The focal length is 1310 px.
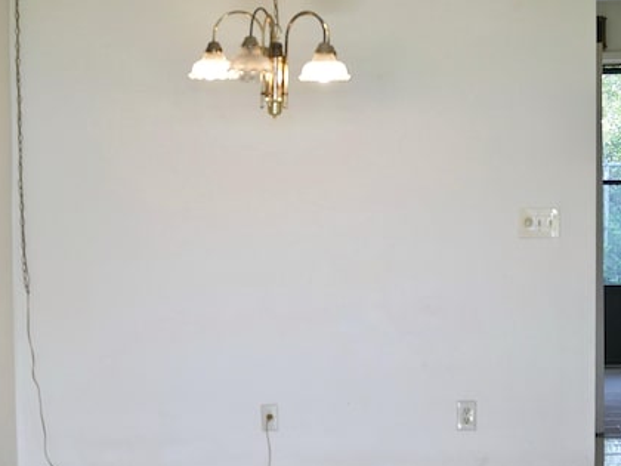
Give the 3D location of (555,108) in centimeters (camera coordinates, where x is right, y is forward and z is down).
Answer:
(99, 533, -50)

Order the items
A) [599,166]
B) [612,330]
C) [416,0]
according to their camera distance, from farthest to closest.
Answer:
[612,330] → [599,166] → [416,0]

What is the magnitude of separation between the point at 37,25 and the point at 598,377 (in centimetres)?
336

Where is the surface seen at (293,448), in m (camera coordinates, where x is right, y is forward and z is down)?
(-0.07, 5.44, 0.89)

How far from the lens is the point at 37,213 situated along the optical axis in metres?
5.41

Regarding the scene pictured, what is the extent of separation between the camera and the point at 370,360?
5407 millimetres

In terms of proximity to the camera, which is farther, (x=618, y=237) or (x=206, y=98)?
(x=618, y=237)

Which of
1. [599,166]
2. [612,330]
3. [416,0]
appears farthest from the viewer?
[612,330]

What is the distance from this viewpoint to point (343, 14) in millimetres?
5340

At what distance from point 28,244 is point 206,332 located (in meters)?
0.82

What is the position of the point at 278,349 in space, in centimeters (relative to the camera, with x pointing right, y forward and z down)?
(-13, 542, 48)

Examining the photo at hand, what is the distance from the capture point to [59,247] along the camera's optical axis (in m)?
5.41

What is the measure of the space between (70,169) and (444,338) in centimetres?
169

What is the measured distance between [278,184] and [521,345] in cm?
119

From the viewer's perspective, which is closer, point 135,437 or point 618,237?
point 135,437

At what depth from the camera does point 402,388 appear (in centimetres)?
541

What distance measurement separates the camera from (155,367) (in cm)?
544

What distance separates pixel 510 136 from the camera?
5.35 m

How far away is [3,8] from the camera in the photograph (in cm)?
530

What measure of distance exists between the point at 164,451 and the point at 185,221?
3.18 ft

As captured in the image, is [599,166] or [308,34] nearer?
[308,34]

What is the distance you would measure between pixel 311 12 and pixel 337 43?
23 centimetres

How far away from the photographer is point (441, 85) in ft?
17.5
